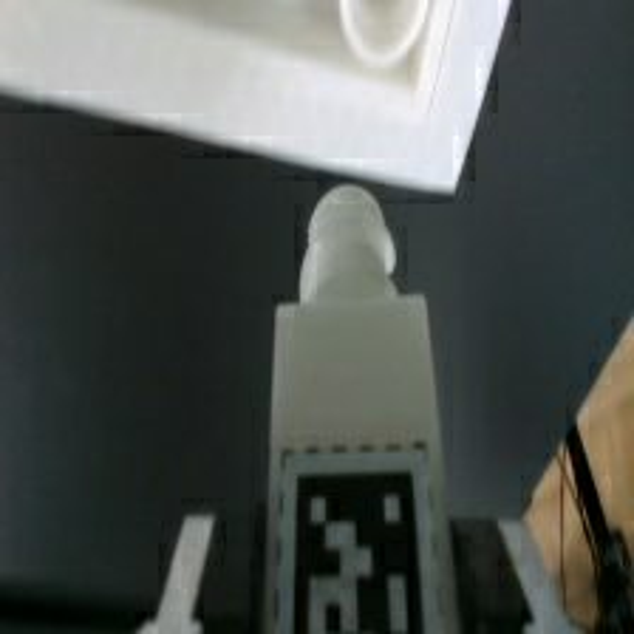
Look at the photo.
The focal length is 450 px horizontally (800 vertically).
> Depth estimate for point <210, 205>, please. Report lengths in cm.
23.3 cm.
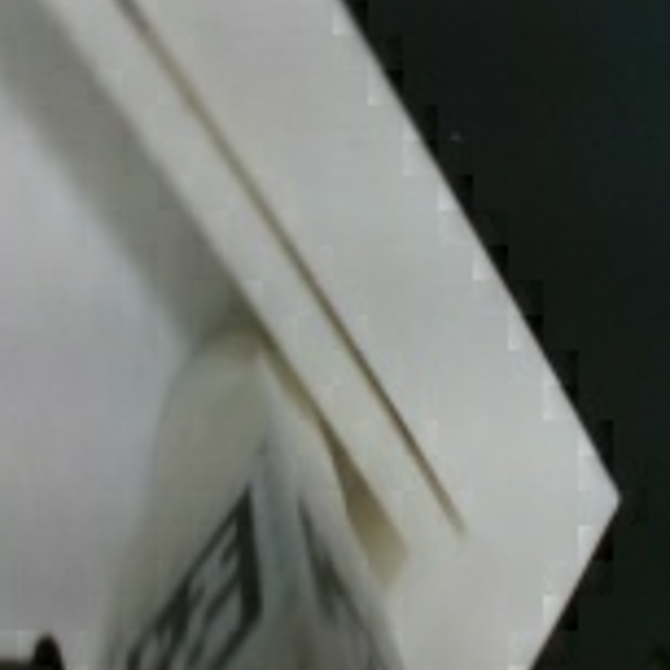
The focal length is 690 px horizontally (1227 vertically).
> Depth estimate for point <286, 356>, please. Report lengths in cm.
11.3 cm.
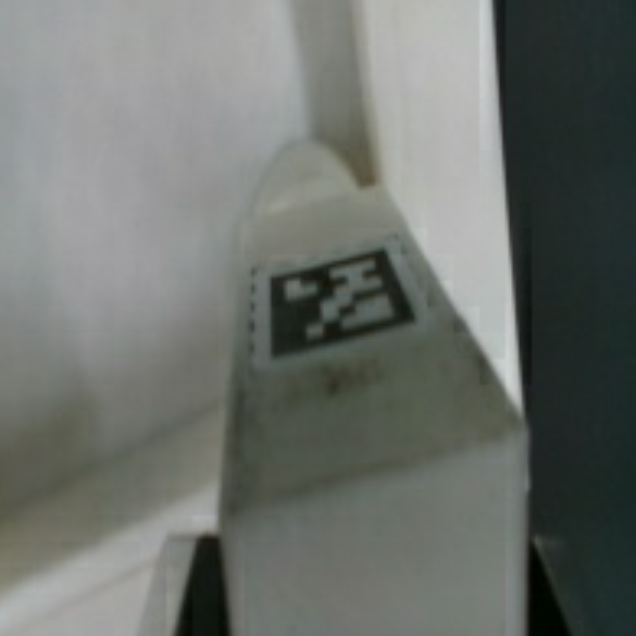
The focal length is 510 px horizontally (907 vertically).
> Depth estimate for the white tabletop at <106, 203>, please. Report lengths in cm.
13.9 cm.
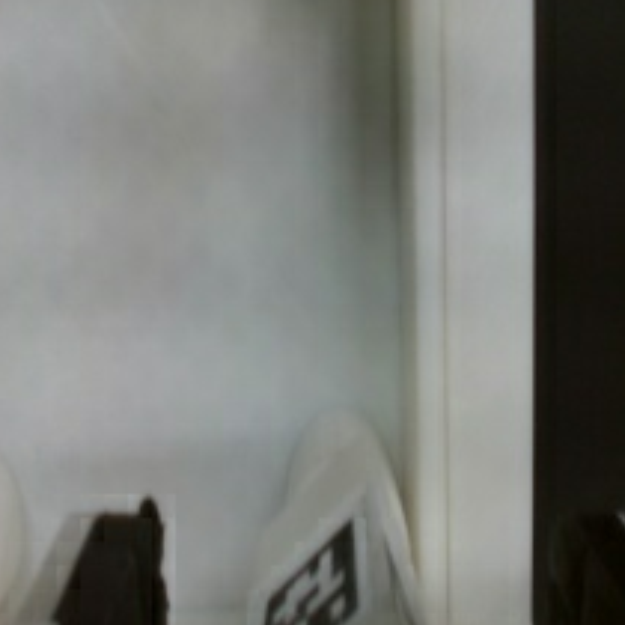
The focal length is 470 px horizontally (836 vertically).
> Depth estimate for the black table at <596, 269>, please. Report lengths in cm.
13.7 cm.
